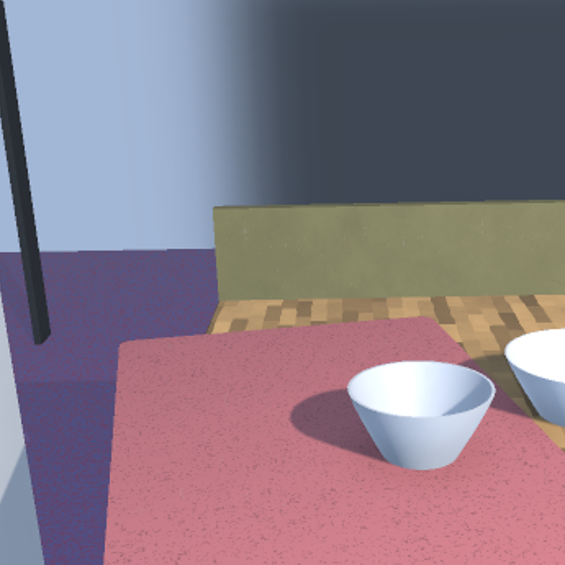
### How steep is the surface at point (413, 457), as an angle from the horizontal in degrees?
62

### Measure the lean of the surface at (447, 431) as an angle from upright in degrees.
24

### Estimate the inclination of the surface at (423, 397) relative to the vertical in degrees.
26

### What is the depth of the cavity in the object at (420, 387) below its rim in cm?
5.5

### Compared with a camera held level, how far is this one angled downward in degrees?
16

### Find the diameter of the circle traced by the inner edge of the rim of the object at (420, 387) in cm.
11.4

